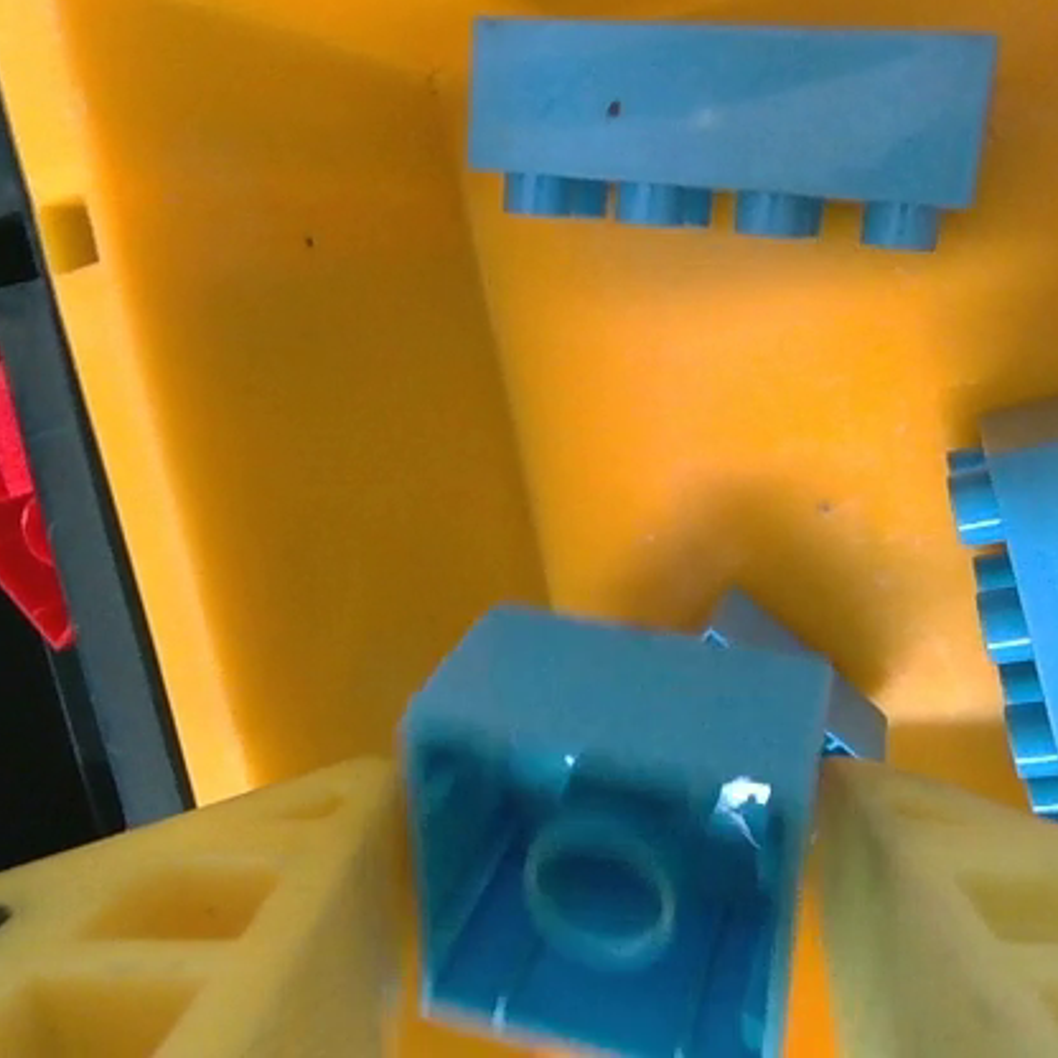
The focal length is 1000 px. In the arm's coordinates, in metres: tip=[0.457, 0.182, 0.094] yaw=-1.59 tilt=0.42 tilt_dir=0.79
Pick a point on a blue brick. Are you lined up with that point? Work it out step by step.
Blue brick: pixel (611, 815)
Where the gripper would land: (620, 804)
Error right in the picture ≈ 0.003 m
Error up in the picture ≈ 0.006 m
Picture right, in the arm's axes = (cos(yaw), sin(yaw)) = (cos(-1.59), sin(-1.59)) = (-0.019, -1.000)
Picture up, in the arm's axes = (-sin(yaw), cos(yaw)) = (1.000, -0.019)
Move = error right · picture right + error up · picture up = 0.003 · (-0.019, -1.000) + 0.006 · (1.000, -0.019) = (0.006, -0.003) m
Target = tip + move = (0.457, 0.182) + (0.006, -0.003) = (0.463, 0.179) m
Length of the move = √(0.006² + (-0.003)²) = 0.007 m
Lined up (within 0.02 m)? 0.007 < 0.02, so yes
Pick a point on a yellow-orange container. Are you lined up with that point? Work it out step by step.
Yellow-orange container: pixel (283, 347)
Where the gripper would land: (620, 804)
Error right in the picture ≈ -0.047 m
Error up in the picture ≈ 0.041 m
Picture right, in the arm's axes = (cos(yaw), sin(yaw)) = (cos(-1.59), sin(-1.59)) = (-0.019, -1.000)
Picture up, in the arm's axes = (-sin(yaw), cos(yaw)) = (1.000, -0.019)
Move = error right · picture right + error up · picture up = -0.047 · (-0.019, -1.000) + 0.041 · (1.000, -0.019) = (0.042, 0.046) m
Target = tip + move = (0.457, 0.182) + (0.042, 0.046) = (0.499, 0.228) m
Length of the move = √(0.042² + 0.046²) = 0.062 m
Lined up (within 0.02 m)? 0.062 ≥ 0.02, so no
